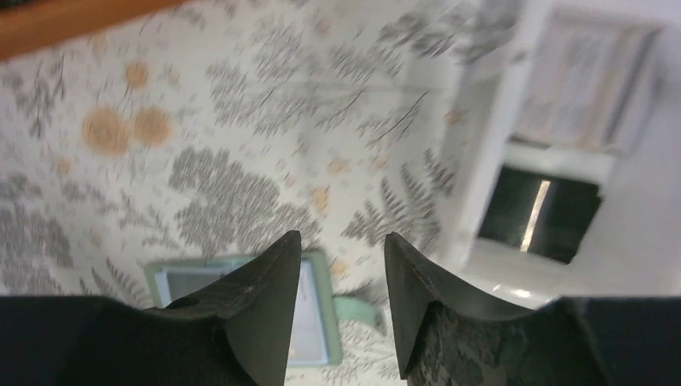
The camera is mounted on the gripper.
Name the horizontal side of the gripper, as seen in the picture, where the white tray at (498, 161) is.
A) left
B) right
B
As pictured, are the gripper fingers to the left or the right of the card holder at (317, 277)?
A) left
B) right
B
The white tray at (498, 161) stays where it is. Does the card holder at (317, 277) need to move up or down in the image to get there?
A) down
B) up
B
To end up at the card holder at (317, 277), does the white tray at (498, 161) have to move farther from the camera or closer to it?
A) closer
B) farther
B
